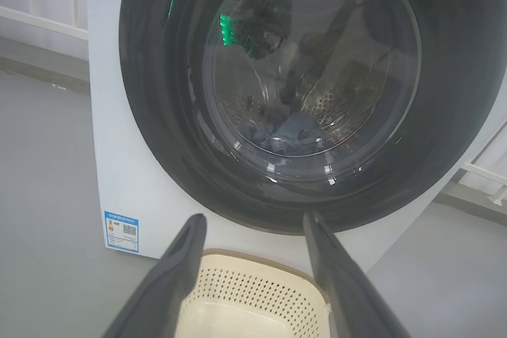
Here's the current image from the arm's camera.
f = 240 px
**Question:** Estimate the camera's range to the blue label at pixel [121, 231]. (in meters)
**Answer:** It's 0.511 m away.

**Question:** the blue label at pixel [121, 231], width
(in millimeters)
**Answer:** 75 mm, roughly.

